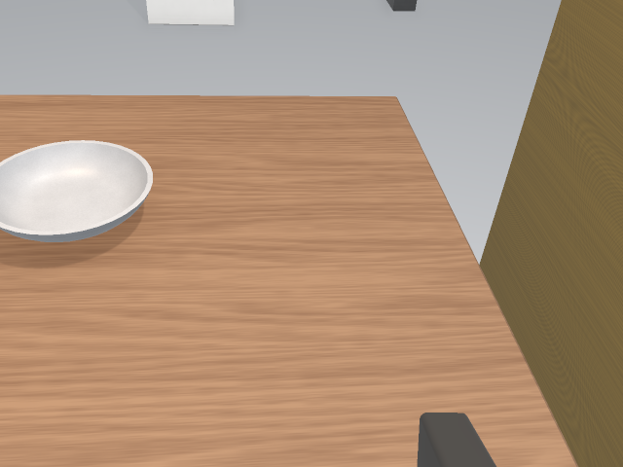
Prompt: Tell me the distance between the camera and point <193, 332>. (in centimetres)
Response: Approximately 28 cm

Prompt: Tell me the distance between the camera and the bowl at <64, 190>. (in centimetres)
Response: Approximately 36 cm

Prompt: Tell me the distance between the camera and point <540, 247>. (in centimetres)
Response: Approximately 51 cm

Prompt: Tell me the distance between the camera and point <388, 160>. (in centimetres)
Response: Approximately 42 cm

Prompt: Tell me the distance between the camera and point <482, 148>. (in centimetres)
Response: Approximately 194 cm

